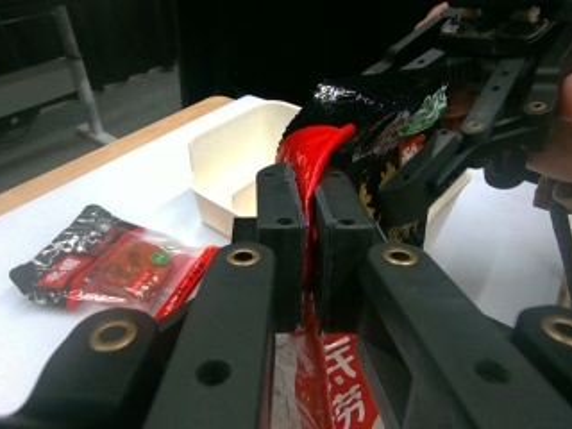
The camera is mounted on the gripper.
> Estimate how far the spot at <108, 111> lies from the spot at <367, 188> in the physical scene. Use a full sentence.
Taking depth into account, the spot at <367, 188> and the spot at <108, 111> are 2.278 m apart.
> Can you tell how far the spot at <111, 92> is from the camera? Use a full sentence.
The camera is separated from the spot at <111, 92> by 2.309 m.
> Compute the depth of the spot at <65, 233> in camera coordinates. Use a full sentence.
The camera is separated from the spot at <65, 233> by 0.373 m.
> For this photo, is the spot at <367, 188> or the spot at <547, 152> closer to the camera? Use a full sentence.
Looking at the spot at <367, 188> and the spot at <547, 152>, what sits nearer the lens is the spot at <367, 188>.
> How far does the spot at <136, 213> lie from the point of view of this shot? Use a full sentence.
In camera coordinates, the spot at <136, 213> has a depth of 0.423 m.
> Please estimate how far the spot at <111, 92> lies from the spot at <547, 152>. Use a full sentence.
A string stretched from the spot at <111, 92> to the spot at <547, 152> would measure 2.509 m.
> The spot at <108, 111> is how far from the camera? Use a full sentence.
Looking through the camera, the spot at <108, 111> is about 2.105 m away.
